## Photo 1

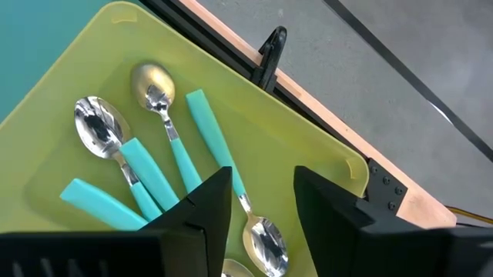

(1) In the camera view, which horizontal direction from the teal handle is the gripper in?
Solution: right
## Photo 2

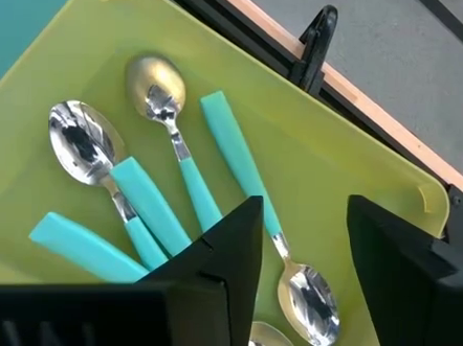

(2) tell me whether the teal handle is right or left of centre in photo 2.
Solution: left
